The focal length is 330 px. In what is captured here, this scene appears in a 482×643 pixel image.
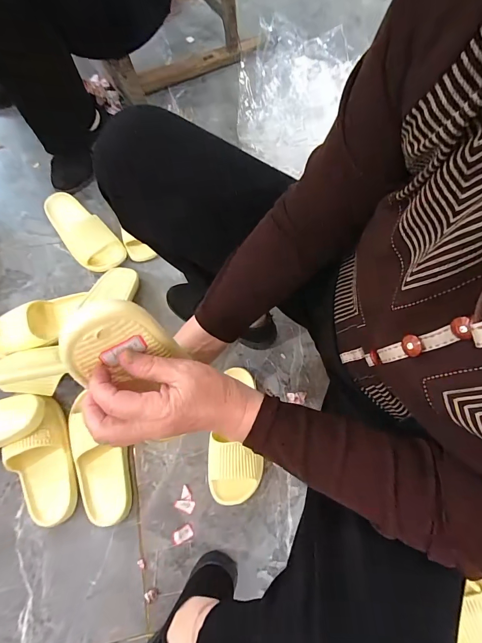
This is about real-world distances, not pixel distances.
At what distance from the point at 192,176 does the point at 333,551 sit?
0.450 meters

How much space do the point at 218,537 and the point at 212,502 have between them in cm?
6.2

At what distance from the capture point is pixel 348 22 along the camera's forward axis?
105.9 centimetres

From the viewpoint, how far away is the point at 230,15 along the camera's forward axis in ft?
2.992

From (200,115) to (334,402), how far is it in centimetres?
85.7

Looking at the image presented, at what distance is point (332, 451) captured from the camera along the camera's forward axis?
11.12 inches

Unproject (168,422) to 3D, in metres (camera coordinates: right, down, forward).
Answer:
(-0.056, 0.078, 0.255)

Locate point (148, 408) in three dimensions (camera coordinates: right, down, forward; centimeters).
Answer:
(-7.1, 6.6, 25.1)

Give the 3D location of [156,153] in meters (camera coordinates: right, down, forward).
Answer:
(-0.101, -0.200, 0.393)

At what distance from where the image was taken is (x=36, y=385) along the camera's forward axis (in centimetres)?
62.0

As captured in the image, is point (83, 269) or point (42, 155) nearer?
point (83, 269)

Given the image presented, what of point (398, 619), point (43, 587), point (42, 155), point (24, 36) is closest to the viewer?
point (398, 619)

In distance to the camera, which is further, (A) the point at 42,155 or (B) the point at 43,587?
(A) the point at 42,155

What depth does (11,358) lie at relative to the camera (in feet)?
2.198

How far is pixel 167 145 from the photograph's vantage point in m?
0.393

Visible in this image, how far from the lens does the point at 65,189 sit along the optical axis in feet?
2.726

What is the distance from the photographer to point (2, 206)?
2.685ft

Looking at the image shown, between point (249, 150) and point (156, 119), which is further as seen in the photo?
point (249, 150)

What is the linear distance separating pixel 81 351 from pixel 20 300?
0.631 meters

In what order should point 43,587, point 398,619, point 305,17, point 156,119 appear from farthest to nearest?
point 305,17, point 43,587, point 156,119, point 398,619

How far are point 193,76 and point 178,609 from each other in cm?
124.8

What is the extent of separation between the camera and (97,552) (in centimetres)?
61.0

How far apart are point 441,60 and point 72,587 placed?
0.847m
